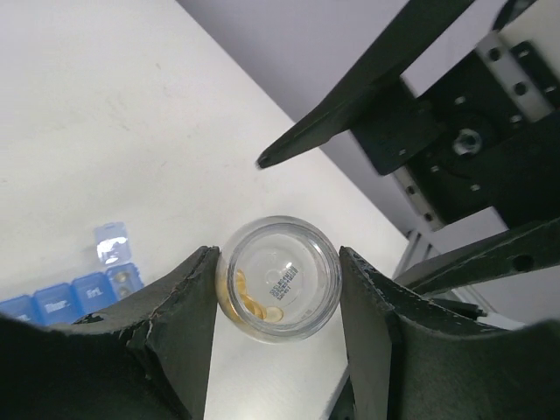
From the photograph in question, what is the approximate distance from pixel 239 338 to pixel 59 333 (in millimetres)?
353

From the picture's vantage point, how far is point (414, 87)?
21.74 inches

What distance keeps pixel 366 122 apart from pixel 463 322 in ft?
0.526

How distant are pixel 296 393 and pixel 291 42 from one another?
1.858 ft

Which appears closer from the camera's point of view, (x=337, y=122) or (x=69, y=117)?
(x=337, y=122)

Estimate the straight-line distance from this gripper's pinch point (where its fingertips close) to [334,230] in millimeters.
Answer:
405

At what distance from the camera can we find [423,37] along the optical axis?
155 mm

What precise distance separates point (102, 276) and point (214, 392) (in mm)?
154

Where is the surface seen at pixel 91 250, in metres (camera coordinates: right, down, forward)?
(-0.190, 0.037, 0.342)

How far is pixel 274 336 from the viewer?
0.347 ft

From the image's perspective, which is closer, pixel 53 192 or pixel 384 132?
pixel 384 132

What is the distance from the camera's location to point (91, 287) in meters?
0.304

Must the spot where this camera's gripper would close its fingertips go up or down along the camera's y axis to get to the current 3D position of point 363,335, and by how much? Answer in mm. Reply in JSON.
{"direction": "down", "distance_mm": 18}

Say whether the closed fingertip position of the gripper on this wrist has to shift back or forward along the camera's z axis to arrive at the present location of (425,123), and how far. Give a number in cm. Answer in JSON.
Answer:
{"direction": "forward", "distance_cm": 3.7}

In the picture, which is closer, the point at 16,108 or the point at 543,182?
the point at 543,182

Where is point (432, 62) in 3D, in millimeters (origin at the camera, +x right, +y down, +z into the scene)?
(234, -232, 523)

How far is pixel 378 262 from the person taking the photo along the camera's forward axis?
0.558m

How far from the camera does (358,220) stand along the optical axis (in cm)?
58.7

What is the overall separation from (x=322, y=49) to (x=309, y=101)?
0.097 metres

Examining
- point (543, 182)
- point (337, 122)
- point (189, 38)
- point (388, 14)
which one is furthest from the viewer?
point (189, 38)

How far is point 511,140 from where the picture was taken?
15.9cm

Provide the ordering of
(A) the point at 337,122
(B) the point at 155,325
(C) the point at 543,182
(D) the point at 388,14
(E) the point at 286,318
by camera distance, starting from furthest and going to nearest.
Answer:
(D) the point at 388,14 > (A) the point at 337,122 > (C) the point at 543,182 > (E) the point at 286,318 > (B) the point at 155,325

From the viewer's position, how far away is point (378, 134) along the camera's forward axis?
0.208 meters

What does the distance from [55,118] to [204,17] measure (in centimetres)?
42.3

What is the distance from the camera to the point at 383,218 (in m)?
0.631

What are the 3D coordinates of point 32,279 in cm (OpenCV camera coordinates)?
(-22.2, 5.9, 30.4)

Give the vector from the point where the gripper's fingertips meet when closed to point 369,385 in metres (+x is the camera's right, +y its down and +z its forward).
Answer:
(0.025, 0.030, -0.054)
